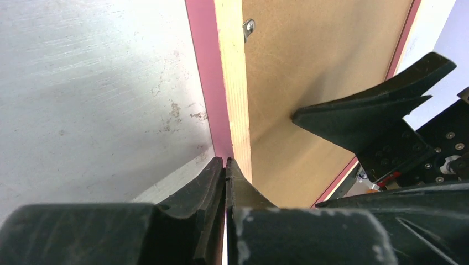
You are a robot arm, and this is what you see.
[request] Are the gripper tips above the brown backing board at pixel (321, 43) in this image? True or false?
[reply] False.
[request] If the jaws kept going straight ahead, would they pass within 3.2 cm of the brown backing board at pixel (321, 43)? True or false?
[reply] False
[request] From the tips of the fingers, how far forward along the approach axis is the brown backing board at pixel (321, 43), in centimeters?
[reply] 9.8 cm.
